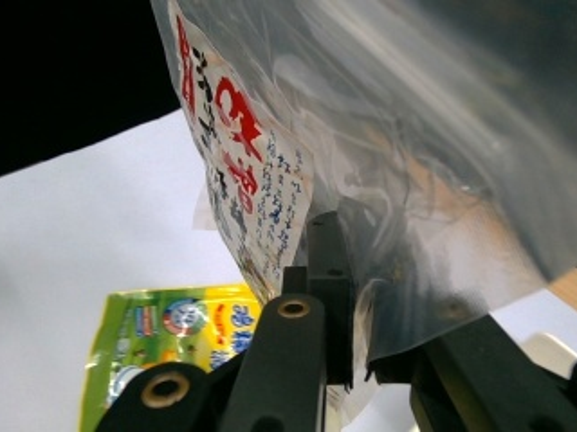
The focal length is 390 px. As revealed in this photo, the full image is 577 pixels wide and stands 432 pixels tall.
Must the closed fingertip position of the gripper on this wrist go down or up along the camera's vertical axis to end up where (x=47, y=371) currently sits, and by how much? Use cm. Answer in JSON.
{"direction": "down", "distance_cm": 13.6}

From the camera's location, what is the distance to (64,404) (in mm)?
351

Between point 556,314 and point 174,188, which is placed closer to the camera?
point 556,314

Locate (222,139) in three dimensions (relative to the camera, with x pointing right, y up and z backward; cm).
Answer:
(-2.2, 2.6, -13.7)

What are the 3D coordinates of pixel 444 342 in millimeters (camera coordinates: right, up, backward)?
(25, -20, -60)

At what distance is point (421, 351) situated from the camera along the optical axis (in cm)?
6.8

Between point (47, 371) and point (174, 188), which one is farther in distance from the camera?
point (174, 188)

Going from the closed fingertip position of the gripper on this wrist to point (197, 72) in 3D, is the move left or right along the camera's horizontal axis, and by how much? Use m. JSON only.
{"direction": "left", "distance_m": 0.047}

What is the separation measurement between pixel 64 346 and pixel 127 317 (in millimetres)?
66

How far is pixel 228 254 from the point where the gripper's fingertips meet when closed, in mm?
353

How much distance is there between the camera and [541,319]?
1.288 feet

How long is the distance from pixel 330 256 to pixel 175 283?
37.6 centimetres

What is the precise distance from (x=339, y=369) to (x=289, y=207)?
43 millimetres

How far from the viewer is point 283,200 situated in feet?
0.337

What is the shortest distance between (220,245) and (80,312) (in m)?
0.155

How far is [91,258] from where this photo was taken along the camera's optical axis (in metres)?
0.450

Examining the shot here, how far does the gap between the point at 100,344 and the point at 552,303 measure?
45.8 centimetres

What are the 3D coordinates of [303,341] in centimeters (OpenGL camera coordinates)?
(0.3, -1.9, -6.1)

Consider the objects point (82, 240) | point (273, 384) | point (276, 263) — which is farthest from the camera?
point (82, 240)

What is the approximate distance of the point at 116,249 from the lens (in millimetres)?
458

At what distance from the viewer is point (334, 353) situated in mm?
75

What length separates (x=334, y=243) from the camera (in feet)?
0.275

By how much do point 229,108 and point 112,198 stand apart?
0.441 m

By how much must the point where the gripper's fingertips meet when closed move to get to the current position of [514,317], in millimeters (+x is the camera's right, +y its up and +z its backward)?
(222, -101, -283)

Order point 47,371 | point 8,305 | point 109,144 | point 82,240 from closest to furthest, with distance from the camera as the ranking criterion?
point 47,371
point 8,305
point 82,240
point 109,144

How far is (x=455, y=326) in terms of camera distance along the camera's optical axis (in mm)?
63

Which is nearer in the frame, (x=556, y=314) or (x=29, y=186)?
(x=556, y=314)
